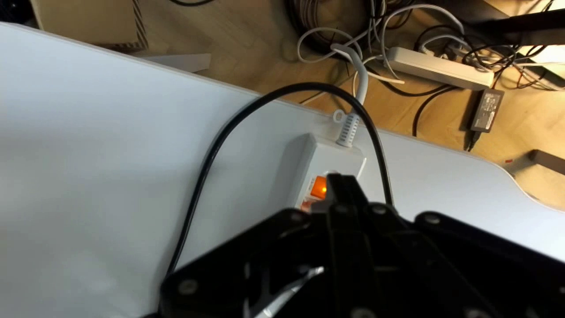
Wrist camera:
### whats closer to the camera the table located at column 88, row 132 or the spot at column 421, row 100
The table located at column 88, row 132, I think.

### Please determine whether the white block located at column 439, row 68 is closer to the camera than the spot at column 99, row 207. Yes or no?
no

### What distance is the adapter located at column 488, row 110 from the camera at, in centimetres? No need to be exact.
Close to 103 cm.

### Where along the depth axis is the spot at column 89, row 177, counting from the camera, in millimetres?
Estimated at 323 mm.

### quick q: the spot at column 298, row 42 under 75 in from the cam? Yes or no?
yes

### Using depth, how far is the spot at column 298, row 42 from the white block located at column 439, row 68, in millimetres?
Looks like 419 mm.

